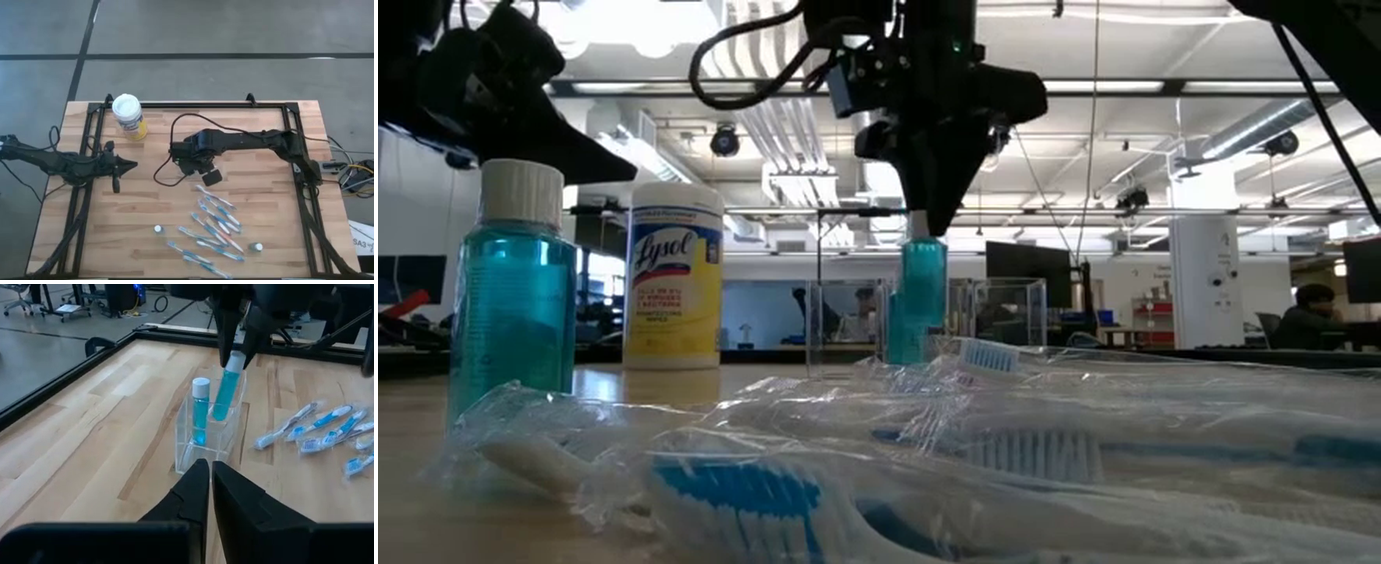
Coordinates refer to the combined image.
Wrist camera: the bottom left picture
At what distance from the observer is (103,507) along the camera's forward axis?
0.262 meters

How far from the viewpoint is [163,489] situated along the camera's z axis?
283 millimetres

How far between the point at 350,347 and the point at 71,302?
4.053m

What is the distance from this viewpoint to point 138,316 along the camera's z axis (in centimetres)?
363.1

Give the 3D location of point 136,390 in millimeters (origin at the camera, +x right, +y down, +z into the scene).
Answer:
(-91, -60, 458)

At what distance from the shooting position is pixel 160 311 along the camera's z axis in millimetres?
3566

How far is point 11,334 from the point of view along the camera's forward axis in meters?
2.932

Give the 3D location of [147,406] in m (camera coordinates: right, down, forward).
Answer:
(-0.067, -0.029, 0.418)

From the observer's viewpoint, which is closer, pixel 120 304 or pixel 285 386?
pixel 285 386

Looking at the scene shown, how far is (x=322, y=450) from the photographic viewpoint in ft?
1.121

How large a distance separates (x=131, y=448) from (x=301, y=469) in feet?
0.722

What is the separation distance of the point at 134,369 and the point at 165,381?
85 mm

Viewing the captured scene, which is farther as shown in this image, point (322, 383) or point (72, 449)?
point (322, 383)

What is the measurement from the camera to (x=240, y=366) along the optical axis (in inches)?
11.62

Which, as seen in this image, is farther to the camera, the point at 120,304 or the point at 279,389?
the point at 120,304

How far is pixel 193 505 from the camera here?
0.218 ft

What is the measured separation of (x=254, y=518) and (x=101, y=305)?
4.340 metres
